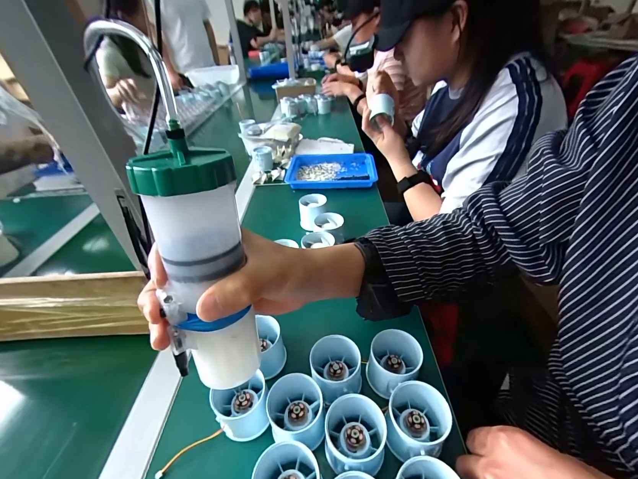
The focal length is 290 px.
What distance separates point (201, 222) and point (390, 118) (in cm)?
54.6

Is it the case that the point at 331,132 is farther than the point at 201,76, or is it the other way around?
the point at 201,76

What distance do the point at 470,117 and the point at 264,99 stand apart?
2000mm

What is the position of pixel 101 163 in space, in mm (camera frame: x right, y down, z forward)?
(-189, -66, 248)

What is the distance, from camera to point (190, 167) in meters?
0.153

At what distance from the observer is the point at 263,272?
206 mm

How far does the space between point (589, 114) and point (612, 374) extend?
29.7 cm

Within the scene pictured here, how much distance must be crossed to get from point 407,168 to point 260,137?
46.8cm

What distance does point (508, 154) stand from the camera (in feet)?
1.491

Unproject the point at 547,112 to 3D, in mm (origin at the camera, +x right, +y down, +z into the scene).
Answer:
(370, -206, 464)

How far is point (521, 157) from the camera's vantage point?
0.455 m

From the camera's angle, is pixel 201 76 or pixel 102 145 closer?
pixel 102 145

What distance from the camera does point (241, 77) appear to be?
7.563ft

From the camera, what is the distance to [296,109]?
129.7 cm

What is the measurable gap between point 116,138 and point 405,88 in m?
1.347

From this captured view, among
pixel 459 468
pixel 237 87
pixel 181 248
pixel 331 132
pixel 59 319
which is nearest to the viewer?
pixel 181 248

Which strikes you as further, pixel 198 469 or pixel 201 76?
pixel 201 76

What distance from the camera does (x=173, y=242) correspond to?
17.4 centimetres

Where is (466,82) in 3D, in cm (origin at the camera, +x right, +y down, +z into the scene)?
(27.6, -29.3, 53.6)

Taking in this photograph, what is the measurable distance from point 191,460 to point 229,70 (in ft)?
8.535

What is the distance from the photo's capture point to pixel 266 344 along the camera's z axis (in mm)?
330

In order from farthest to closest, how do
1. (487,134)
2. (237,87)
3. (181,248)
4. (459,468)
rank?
(237,87)
(487,134)
(459,468)
(181,248)

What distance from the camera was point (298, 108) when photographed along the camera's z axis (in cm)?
129.8
